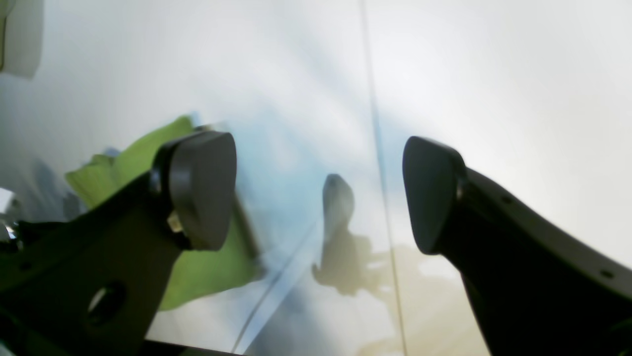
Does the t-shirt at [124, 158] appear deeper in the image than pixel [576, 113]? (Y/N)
Y

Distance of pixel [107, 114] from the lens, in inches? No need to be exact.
That's 13 in.

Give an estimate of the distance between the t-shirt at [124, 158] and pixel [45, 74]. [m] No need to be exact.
Approximately 0.20 m.

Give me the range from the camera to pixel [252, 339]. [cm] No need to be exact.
29 cm from the camera.

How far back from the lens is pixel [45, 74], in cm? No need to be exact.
That's 37 cm.

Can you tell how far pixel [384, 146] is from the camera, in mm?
Depth: 209 mm.

